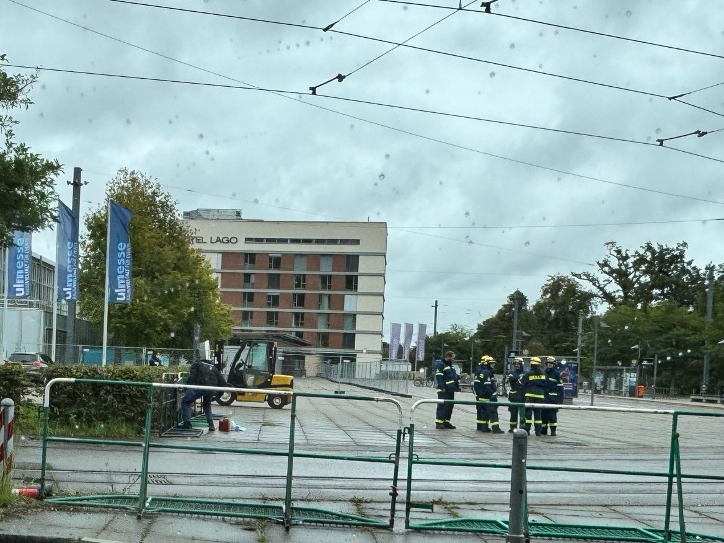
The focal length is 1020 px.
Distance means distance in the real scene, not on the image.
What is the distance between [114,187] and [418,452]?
49.1m

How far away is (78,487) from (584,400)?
52.2 meters

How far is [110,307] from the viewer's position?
173 ft

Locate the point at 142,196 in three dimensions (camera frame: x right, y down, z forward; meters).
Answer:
(-12.51, -4.30, 58.58)

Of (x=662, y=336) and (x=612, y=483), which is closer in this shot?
(x=612, y=483)

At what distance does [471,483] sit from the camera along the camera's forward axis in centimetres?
1179

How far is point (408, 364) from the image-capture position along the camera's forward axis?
55261 millimetres

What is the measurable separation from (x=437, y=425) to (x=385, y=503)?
429 centimetres

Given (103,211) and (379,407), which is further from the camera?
(103,211)

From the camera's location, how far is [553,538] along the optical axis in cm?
884

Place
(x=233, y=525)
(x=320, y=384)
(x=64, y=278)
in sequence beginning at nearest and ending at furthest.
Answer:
(x=233, y=525), (x=64, y=278), (x=320, y=384)

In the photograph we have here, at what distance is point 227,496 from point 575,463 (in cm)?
350

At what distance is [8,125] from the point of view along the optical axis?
2163cm

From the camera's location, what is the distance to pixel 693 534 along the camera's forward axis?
29.1 feet

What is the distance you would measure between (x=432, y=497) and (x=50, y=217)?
13.8 meters

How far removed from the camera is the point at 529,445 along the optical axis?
10.0 meters

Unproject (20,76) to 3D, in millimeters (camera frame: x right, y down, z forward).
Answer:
(-7002, -3997, 21090)

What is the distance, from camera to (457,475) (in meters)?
10.8

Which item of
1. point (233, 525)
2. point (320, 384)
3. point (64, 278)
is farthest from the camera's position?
point (320, 384)

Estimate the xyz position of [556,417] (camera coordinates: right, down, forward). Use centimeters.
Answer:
(217, 163, 1129)

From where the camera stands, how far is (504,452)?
9.69m

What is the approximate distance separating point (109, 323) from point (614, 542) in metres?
45.7
